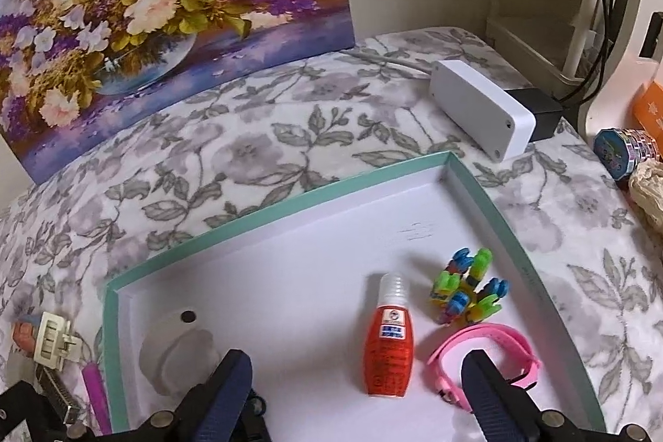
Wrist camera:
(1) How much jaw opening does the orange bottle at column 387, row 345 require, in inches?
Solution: Around 1in across.
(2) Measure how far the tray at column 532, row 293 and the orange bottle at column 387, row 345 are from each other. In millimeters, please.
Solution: It comes to 98mm.
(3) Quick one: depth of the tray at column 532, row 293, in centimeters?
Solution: Maybe 18cm.
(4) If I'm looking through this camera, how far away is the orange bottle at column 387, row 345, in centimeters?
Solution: Its depth is about 17cm.
